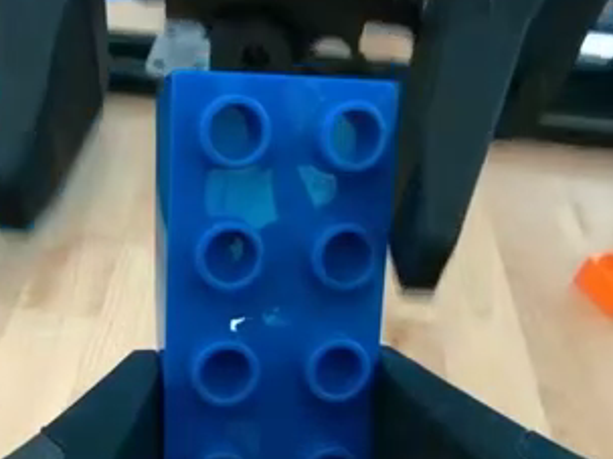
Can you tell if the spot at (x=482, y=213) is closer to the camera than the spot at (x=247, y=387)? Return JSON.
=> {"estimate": false}
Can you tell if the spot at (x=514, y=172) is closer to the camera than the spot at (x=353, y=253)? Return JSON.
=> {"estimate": false}
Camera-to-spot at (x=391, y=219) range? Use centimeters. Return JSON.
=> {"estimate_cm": 9.8}
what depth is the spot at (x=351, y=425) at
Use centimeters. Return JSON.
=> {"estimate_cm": 10.0}
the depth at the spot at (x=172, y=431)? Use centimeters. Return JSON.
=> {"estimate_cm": 9.3}
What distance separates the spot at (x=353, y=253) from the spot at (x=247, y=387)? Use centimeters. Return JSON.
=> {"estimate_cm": 2.5}
